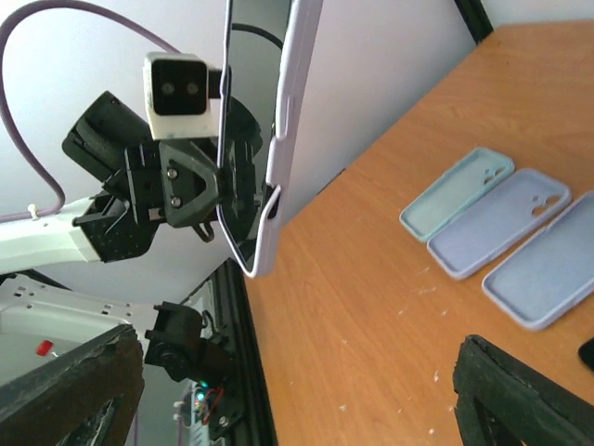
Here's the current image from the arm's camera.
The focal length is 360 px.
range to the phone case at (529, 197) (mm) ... 411
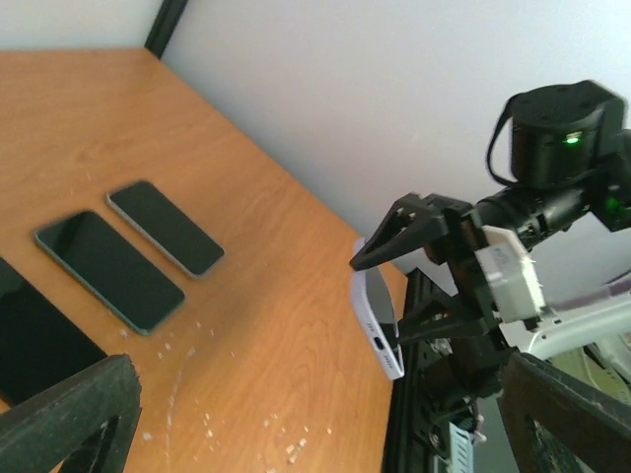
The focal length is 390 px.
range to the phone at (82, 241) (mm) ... 390
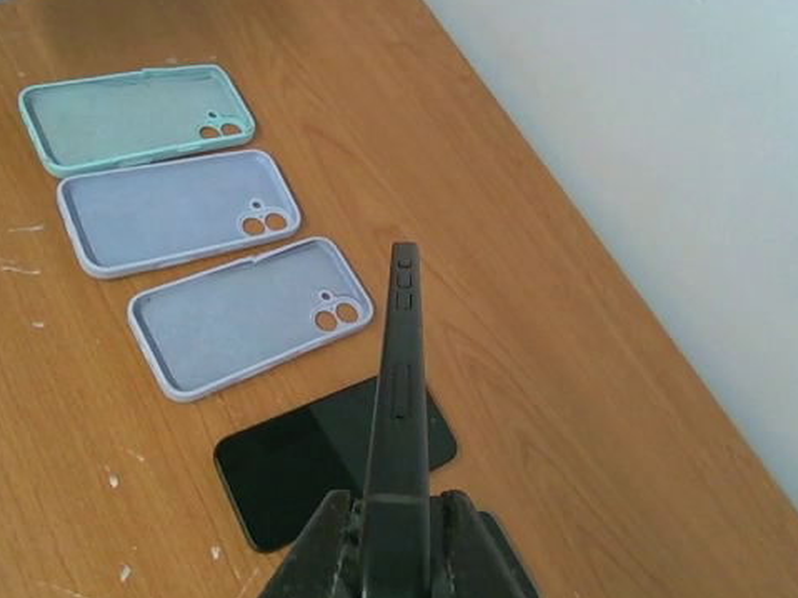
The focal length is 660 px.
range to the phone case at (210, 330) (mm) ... 412
